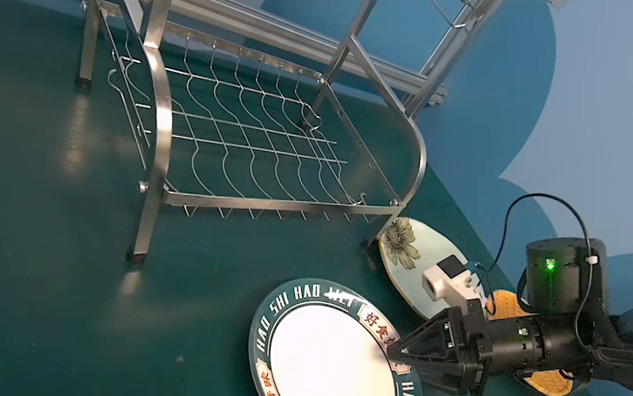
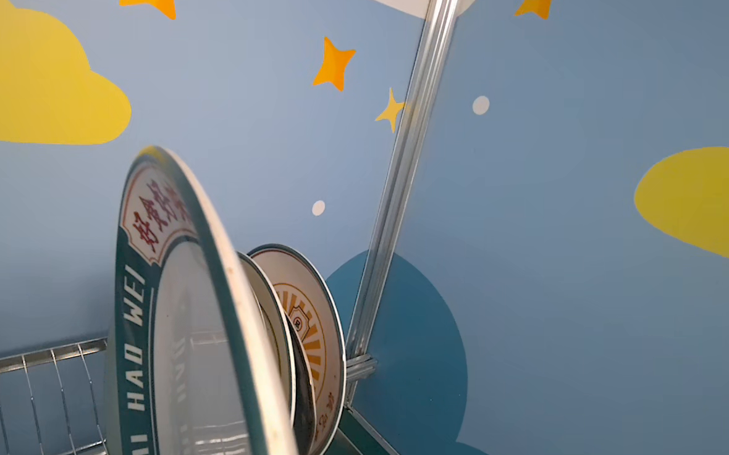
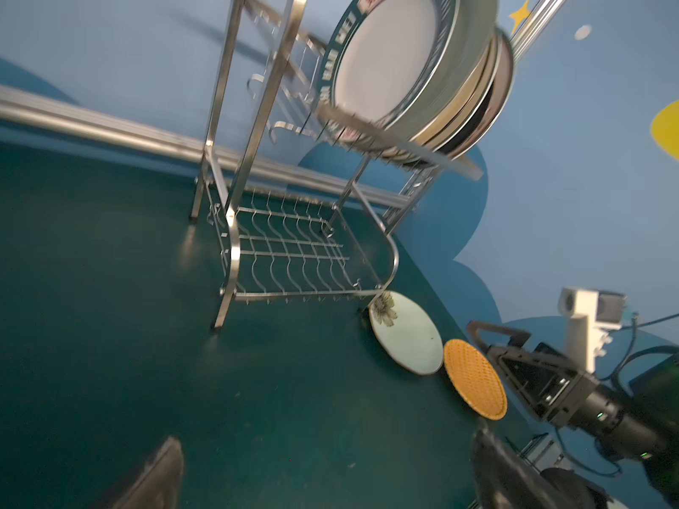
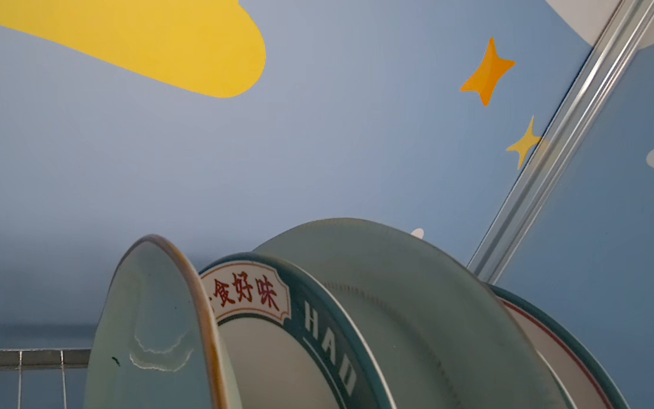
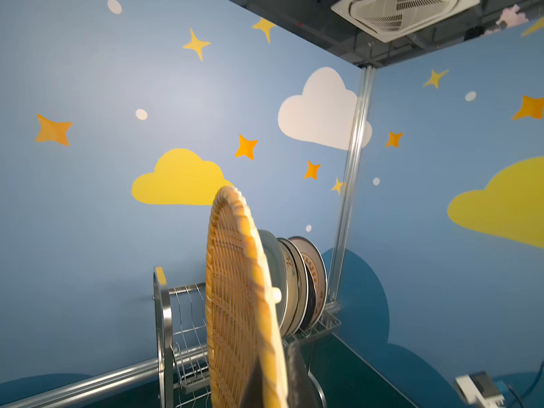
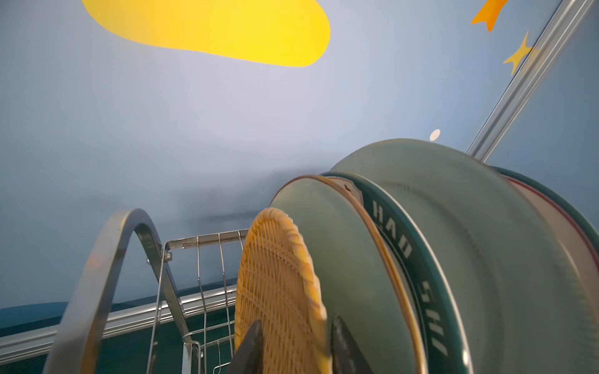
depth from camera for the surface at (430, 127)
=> Approx. 42.4 cm
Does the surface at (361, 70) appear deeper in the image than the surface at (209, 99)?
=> Yes
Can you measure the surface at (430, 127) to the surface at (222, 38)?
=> Approx. 40.6 cm
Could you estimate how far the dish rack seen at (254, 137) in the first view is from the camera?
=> Approx. 58.6 cm
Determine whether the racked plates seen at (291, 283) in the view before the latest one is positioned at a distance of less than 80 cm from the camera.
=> Yes
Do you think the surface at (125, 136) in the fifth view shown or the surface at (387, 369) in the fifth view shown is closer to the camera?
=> The surface at (125, 136) in the fifth view shown
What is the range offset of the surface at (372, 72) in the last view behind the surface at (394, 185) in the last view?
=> Approx. 15.6 cm
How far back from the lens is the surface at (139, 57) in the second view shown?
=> Approx. 41.4 cm
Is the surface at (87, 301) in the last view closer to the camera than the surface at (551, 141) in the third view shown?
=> Yes
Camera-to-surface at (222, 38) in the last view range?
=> Approx. 22.7 cm
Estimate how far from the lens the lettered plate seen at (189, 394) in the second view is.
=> Approx. 15.1 cm
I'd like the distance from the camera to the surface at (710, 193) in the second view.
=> Approx. 51.3 cm
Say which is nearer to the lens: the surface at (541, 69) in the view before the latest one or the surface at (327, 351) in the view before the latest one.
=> The surface at (541, 69) in the view before the latest one
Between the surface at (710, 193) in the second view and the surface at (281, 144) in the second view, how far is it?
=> Approx. 48.8 cm
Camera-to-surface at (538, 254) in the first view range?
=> Approx. 39.2 cm
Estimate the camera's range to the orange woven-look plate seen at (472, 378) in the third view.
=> Approx. 63.8 cm
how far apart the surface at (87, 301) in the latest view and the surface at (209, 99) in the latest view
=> Approx. 22.7 cm
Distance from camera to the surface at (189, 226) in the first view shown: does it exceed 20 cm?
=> Yes
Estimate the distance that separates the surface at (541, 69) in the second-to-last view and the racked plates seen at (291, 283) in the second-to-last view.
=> Approx. 66.1 cm
